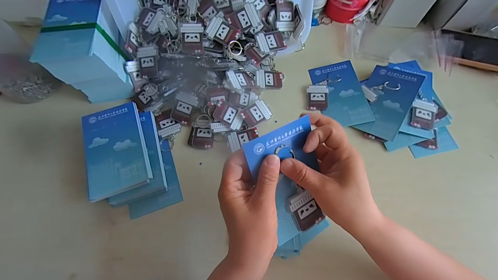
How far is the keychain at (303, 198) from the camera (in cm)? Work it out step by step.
Opposite edges: (275, 149), (313, 226)
Real size ≈ 9.7 cm
Size in pixels = √((313 - 275)² + (226 - 149)²) = 86 px
Focal length ≈ 220 px
Depth = focal length · real size / size in pixels = 220 · 9.7 / 86 = 24.8 cm
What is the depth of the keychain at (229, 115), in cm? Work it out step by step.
Opposite edges: (215, 107), (242, 123)
Real size ≈ 5.3 cm
Size in pixels = √((242 - 215)² + (123 - 107)²) = 31 px
Depth = focal length · real size / size in pixels = 220 · 5.3 / 31 = 37.6 cm
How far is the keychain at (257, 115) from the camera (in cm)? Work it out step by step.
Opposite edges: (244, 121), (268, 107)
Real size ≈ 4.8 cm
Size in pixels = √((268 - 244)² + (121 - 107)²) = 28 px
Depth = focal length · real size / size in pixels = 220 · 4.8 / 28 = 37.7 cm
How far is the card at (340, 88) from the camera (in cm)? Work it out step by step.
Opposite edges: (332, 64), (352, 125)
Real size ≈ 11.8 cm
Size in pixels = √((352 - 332)² + (125 - 64)²) = 64 px
Depth = focal length · real size / size in pixels = 220 · 11.8 / 64 = 40.6 cm
